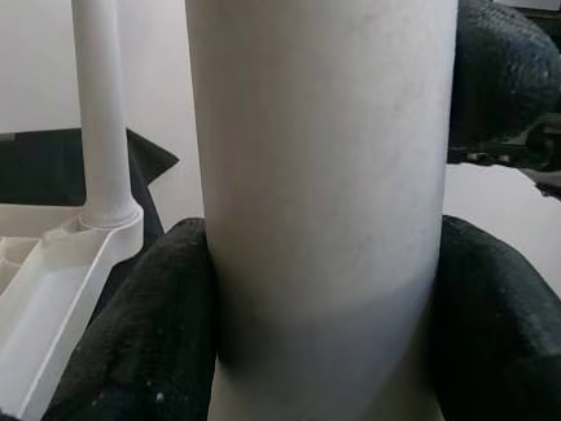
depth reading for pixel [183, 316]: 7.1 cm
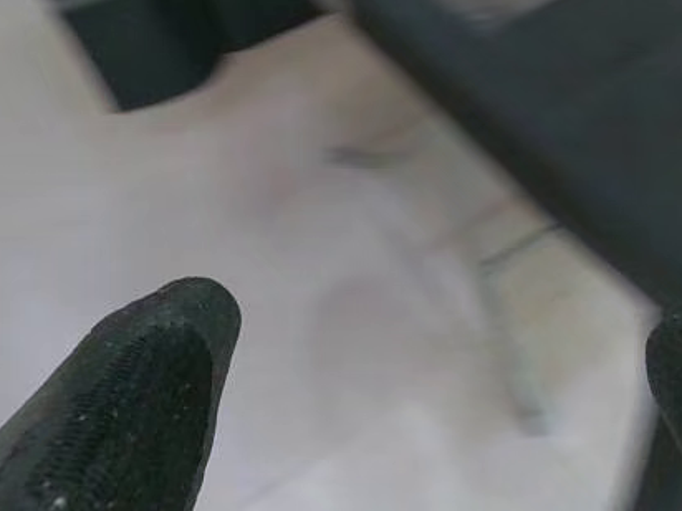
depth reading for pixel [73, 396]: 7.1 cm
